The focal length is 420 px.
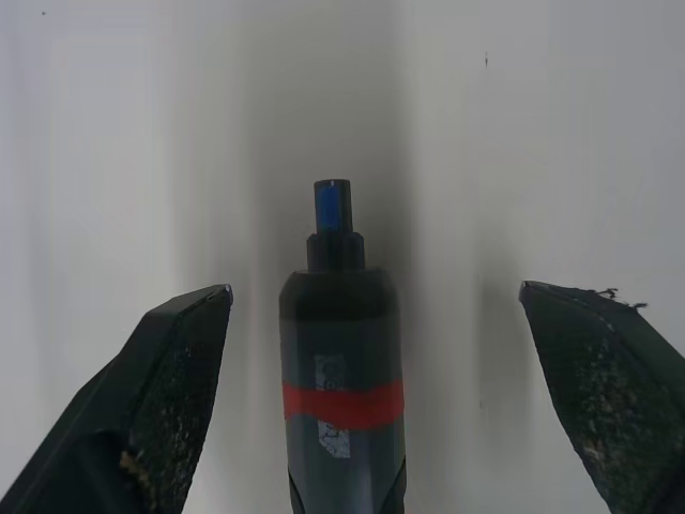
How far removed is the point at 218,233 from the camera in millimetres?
126

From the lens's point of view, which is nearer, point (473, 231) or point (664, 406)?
point (664, 406)

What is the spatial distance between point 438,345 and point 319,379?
40mm

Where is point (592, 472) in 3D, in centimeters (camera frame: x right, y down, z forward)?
(4.3, 3.8, 7.3)

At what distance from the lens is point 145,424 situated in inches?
2.37

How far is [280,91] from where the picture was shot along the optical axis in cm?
12.1

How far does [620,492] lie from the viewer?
0.218 feet

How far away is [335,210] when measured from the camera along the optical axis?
0.103 meters

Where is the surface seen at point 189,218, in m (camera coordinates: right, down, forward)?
(-0.047, -0.011, 0.127)

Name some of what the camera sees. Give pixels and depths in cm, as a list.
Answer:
- screwdriver (343, 369): 9.5 cm

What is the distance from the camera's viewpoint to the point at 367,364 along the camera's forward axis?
0.096 m

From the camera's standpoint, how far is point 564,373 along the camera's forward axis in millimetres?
82

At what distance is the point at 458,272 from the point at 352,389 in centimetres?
4.6

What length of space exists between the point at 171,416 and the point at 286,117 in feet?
0.281

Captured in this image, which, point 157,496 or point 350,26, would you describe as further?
point 350,26

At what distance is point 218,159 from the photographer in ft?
0.409

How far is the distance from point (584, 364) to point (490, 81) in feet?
0.255
